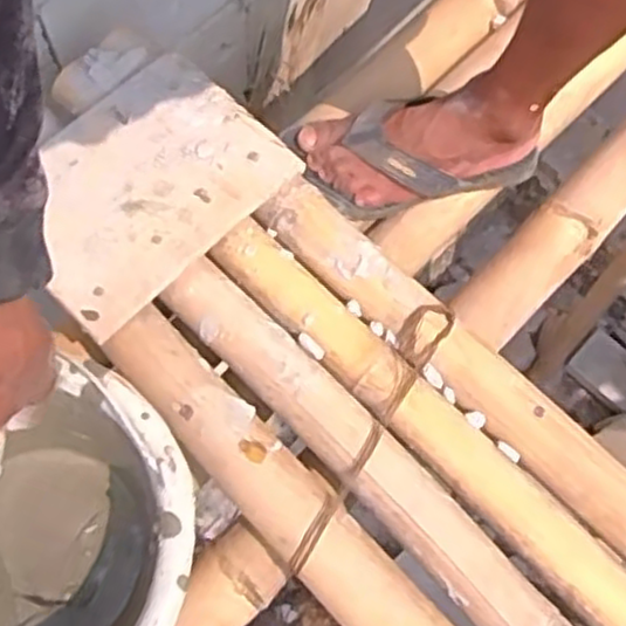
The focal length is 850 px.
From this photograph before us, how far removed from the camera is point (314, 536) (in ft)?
2.131

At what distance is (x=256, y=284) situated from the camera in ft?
2.368

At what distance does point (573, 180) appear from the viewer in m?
0.825

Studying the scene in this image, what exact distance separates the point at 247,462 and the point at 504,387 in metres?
0.219

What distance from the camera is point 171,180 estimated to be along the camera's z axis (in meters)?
0.726

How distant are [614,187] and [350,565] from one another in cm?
45.5

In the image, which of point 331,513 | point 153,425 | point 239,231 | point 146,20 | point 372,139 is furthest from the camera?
point 146,20

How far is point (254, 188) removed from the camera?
0.737 metres

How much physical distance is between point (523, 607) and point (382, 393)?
0.189m

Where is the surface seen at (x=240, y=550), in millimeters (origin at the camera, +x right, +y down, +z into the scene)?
(-60, 195, 704)

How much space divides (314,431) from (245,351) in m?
0.085

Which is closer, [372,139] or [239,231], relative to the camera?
[239,231]

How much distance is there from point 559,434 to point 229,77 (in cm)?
67.7

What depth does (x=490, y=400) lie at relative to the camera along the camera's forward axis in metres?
0.704

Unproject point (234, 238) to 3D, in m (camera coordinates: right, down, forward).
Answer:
(-0.068, -0.065, 0.728)

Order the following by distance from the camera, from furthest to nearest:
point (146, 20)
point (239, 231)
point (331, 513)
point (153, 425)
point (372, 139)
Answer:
point (146, 20) → point (372, 139) → point (239, 231) → point (331, 513) → point (153, 425)

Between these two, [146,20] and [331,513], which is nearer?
[331,513]

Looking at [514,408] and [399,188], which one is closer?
[514,408]

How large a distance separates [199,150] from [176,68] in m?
0.092

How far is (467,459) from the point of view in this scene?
2.265 ft

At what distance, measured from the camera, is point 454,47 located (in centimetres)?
92.5

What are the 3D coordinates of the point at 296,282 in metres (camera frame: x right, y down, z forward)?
(-0.014, -0.026, 0.730)

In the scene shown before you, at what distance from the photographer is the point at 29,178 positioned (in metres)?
0.379
